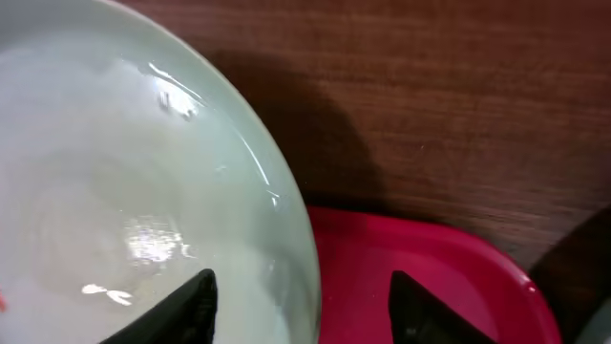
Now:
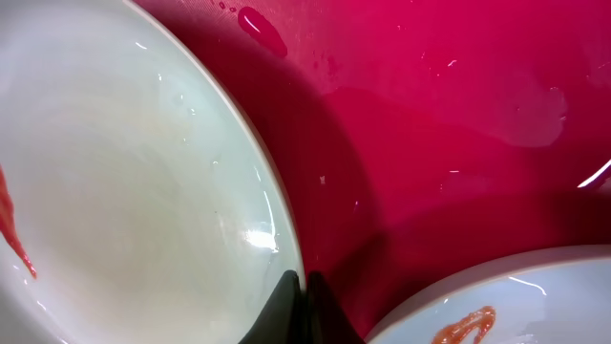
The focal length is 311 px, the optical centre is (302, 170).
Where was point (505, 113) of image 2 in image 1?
out of view
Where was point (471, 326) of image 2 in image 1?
out of view
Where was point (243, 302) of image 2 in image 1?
out of view
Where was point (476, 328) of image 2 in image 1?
out of view
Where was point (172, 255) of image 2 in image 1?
out of view
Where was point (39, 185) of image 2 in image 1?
out of view
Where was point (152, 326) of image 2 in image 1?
out of view
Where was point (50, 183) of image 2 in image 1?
out of view
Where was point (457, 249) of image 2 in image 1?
out of view
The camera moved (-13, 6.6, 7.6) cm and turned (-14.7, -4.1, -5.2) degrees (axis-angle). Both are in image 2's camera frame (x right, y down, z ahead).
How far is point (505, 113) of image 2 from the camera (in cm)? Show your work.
Match in image 1: out of view, so can't triangulate
Depth ~ 9.1 cm
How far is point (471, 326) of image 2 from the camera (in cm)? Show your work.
Match in image 1: out of view, so can't triangulate
Depth ~ 11.1 cm
